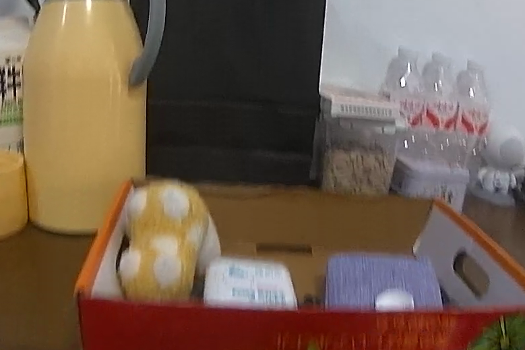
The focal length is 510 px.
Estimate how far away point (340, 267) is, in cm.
43.1
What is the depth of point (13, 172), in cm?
50.7
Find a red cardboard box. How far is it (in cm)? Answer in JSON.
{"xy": [310, 338], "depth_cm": 29.7}
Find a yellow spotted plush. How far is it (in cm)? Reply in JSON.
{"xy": [166, 241], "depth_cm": 36.8}
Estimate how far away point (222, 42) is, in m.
0.61
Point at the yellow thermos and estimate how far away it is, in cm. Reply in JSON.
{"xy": [85, 109], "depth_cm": 49.0}
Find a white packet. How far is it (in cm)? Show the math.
Location: (249, 284)
Edge pixels: (204, 281), (293, 285)
Size in the image = √((293 − 204)² + (285 − 281)²) = 89 px
Physical size ≈ 6.2 cm
Depth = focal length × physical size ÷ size in the image = 510 × 6.2 ÷ 89 = 35.5 cm
